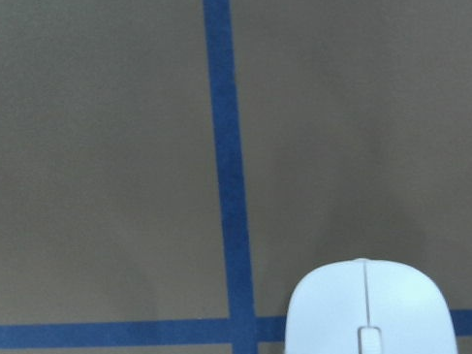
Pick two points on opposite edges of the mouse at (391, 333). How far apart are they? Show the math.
Actual size ≈ 5.3 cm
Edges: (285, 333), (454, 333)
Apparent size = 454 - 285 = 169 px
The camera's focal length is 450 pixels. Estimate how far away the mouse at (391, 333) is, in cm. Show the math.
Depth = focal length · actual size / apparent size = 450 · 5.3 / 169 = 14.1 cm
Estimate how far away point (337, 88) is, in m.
0.162
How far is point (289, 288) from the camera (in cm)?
16.8
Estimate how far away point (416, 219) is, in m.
0.163
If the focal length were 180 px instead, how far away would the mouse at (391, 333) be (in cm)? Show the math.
Depth = focal length · actual size / apparent size = 180 · 5.3 / 169 = 5.6 cm
